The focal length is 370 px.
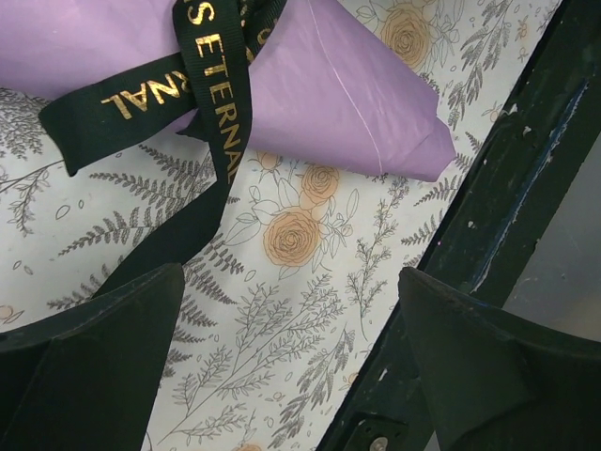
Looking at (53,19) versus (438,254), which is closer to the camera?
(53,19)

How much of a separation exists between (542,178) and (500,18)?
0.148m

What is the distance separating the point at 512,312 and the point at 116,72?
39.6cm

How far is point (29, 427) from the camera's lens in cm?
6.6

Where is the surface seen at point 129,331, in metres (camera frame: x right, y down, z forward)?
(-0.046, 0.028, 0.102)

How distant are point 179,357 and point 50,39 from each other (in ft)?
0.587

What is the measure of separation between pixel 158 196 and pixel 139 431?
12.1 centimetres

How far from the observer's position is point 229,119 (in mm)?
150

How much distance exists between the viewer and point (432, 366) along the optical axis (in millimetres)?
113

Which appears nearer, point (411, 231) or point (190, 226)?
point (190, 226)

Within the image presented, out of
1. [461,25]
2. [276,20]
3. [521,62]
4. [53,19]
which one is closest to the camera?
[53,19]

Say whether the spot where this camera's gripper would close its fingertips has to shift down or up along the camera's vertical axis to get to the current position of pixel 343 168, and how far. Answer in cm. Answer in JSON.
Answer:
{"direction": "up", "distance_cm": 5.1}

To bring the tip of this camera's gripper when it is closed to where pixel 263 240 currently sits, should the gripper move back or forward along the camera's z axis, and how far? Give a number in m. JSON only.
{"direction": "forward", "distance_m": 0.081}

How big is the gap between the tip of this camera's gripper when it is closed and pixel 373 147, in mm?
88

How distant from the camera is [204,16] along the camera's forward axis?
131 millimetres

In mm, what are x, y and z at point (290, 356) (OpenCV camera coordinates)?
(-2, 92, 265)

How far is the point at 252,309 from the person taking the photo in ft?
0.792

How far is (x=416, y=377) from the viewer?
0.334m

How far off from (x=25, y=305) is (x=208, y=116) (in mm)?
139

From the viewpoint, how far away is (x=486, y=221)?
0.316m

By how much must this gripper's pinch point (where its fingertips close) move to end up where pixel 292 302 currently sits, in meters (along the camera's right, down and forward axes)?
(0.001, 0.032, 0.104)

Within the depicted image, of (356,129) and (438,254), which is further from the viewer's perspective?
(438,254)

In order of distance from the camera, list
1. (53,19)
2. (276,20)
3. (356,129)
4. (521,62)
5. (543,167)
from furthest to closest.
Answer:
(543,167), (521,62), (356,129), (276,20), (53,19)

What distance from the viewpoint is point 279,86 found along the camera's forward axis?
165 mm

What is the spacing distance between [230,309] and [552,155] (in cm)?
31.1

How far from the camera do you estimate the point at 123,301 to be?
0.101 metres

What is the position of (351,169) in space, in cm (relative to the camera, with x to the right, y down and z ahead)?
(3.2, -3.3, 20.3)
